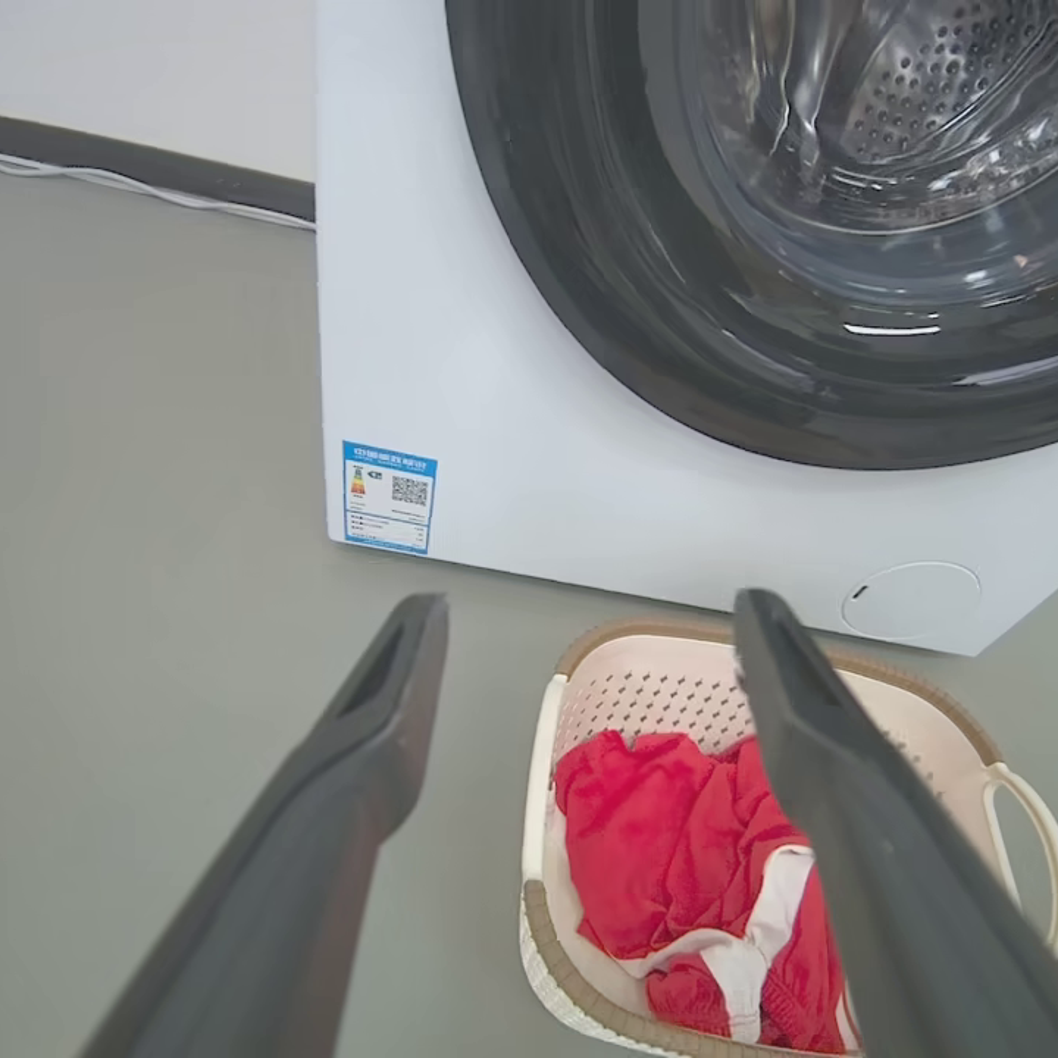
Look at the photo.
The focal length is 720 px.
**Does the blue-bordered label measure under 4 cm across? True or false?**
False.

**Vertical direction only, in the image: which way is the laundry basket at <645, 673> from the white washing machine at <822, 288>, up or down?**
Down.

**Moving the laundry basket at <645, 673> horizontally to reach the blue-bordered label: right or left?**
Left.

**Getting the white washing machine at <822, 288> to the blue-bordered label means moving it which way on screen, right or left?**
Left.

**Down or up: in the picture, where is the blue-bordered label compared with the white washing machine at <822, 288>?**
Down.

